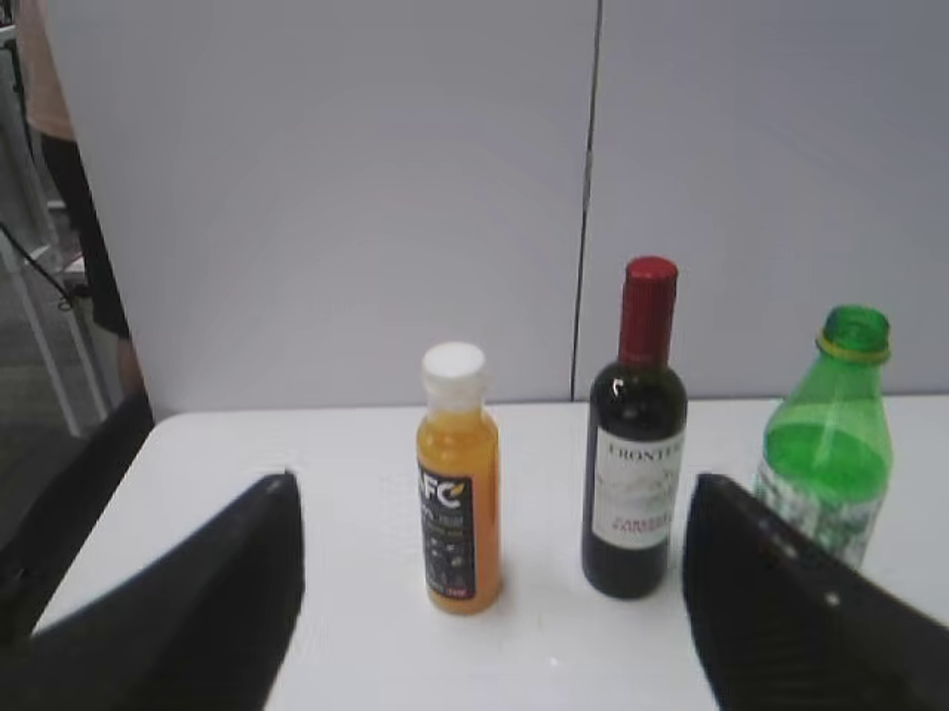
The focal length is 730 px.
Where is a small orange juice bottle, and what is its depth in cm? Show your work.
Location: (455, 430)
Edge pixels: (420, 479), (498, 477)
Apparent size = √((498 − 420)² + (479 − 477)²) = 78 px
Physical size ≈ 4.6 cm
Depth = focal length × physical size ÷ apparent size = 730 × 4.6 ÷ 78 = 43.1 cm
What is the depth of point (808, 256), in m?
0.632
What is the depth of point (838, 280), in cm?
64.4
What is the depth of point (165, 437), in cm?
64.0
